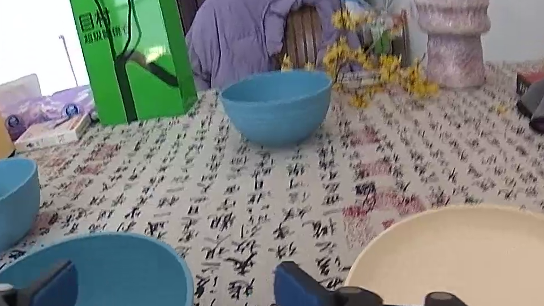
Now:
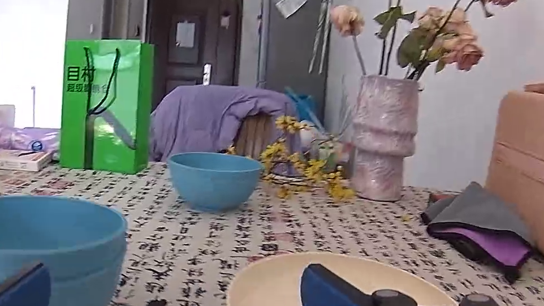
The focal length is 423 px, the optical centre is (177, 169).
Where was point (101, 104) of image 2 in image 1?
[127, 46]
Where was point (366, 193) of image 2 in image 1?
[448, 83]
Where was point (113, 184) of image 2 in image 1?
[164, 134]
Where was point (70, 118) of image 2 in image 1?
[98, 71]
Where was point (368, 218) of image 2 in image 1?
[461, 116]
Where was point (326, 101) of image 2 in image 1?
out of view
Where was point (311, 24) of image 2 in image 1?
out of view
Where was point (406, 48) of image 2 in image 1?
out of view
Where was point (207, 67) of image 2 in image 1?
out of view
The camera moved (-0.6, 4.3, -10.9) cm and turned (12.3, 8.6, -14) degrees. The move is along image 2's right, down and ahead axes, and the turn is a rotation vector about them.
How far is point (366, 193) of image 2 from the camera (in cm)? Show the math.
In image 1: (448, 83)
Lens distortion: too large to triangulate
Depth by eye ≈ 75.1 cm
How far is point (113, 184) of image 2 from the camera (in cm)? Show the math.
In image 1: (164, 134)
Lens distortion: small
With the camera's turn undone = (164, 134) rotated by (-12.3, -8.6, 14) degrees = (98, 215)
Shift in y = 215 − 184 = 31 px
Pixels from centre = 215 − 169 = 46 px
Depth = (focal length × move down − pixels from centre × move ahead) / shift = (423 × 4.3 − 46 × (-10.9)) / 31 = (1818.9 − (-501.4)) / 31 = 2320.3 / 31 = 74.8 cm
